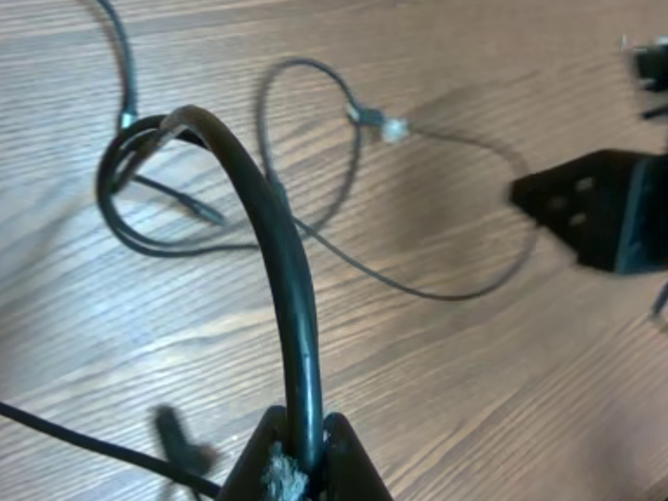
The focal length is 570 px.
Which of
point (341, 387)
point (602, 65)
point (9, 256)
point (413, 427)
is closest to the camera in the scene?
point (9, 256)

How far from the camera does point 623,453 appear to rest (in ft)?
2.00

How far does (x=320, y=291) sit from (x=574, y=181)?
7.74 inches

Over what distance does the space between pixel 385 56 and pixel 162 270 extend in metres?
0.26

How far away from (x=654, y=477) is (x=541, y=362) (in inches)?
8.76

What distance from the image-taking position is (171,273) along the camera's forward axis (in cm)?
38.3

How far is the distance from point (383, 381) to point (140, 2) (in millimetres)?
337

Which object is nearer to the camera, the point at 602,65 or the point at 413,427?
the point at 413,427

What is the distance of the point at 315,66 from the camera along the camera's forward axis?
0.45 m

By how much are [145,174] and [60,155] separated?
54 millimetres

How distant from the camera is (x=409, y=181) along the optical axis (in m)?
0.48

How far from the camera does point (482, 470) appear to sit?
512 millimetres

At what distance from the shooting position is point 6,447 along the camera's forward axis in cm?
33.1

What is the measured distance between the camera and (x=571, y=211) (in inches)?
13.69

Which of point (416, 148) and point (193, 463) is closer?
point (193, 463)

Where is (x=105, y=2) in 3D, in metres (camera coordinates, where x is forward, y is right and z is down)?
(0.367, -0.153, -0.166)

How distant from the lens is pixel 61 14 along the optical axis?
0.35 meters

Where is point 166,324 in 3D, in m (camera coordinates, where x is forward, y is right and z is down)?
(0.380, -0.114, 0.050)

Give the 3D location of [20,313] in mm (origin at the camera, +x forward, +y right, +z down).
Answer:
(337, -191, 39)

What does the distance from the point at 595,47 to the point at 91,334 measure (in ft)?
1.90

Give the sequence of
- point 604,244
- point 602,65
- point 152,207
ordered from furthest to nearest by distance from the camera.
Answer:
point 602,65 → point 152,207 → point 604,244

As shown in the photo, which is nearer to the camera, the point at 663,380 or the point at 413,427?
the point at 413,427

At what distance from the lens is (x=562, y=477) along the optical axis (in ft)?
1.84
